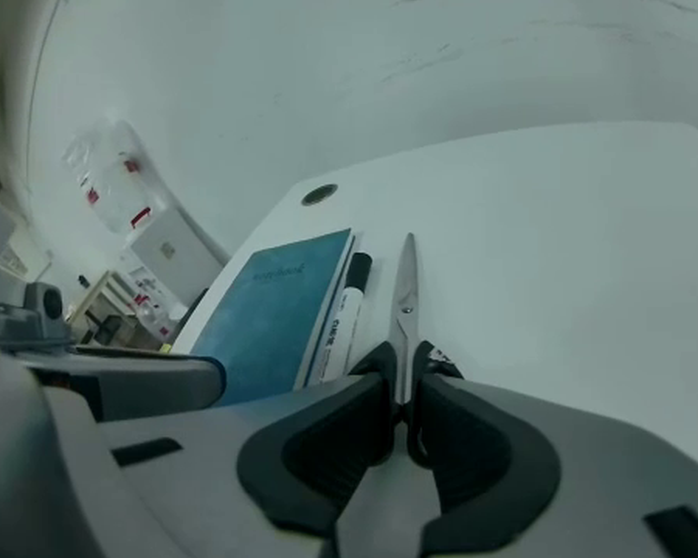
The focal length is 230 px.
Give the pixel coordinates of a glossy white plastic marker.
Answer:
(343, 312)

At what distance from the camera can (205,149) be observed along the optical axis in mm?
728

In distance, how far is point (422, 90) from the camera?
436mm

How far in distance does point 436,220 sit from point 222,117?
786mm

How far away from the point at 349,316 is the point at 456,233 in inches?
4.66

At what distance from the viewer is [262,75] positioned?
1.669ft

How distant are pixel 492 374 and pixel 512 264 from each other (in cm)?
8.4

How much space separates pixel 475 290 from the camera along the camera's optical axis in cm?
14.4

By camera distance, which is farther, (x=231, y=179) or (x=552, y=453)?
(x=231, y=179)

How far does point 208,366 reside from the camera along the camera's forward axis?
0.382ft

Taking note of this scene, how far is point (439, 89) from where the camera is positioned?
42.0 cm

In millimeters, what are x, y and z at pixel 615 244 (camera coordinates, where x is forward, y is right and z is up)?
(104, 194, 22)

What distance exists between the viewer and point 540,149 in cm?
22.8

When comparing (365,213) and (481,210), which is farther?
(365,213)

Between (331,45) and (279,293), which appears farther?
(331,45)

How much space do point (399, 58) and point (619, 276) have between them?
0.60 metres

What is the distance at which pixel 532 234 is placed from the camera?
149mm

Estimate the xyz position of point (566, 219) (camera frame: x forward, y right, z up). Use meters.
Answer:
(0.140, 0.181, 0.048)
